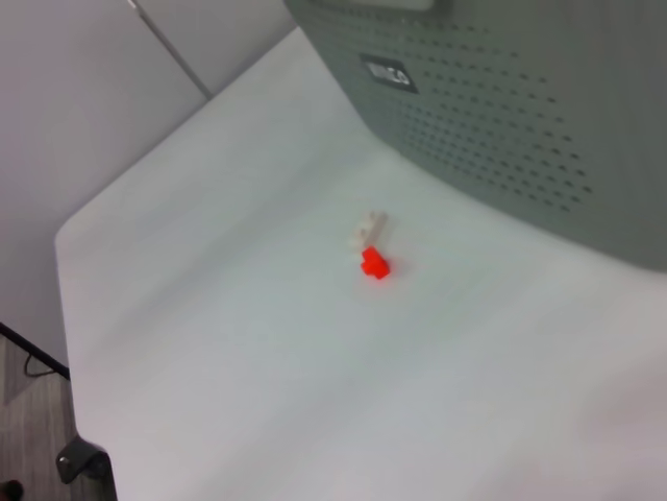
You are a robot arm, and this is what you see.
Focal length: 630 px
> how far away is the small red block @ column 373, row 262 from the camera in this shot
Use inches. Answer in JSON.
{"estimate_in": 16.0}
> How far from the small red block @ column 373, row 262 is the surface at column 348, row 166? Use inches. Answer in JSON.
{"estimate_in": 5.5}
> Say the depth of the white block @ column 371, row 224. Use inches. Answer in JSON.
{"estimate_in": 17.4}
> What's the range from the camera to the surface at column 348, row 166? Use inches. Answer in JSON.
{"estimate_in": 20.5}
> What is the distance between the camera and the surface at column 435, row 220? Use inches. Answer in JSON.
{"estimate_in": 16.5}
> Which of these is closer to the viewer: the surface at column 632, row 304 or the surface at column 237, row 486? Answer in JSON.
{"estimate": "surface at column 632, row 304"}
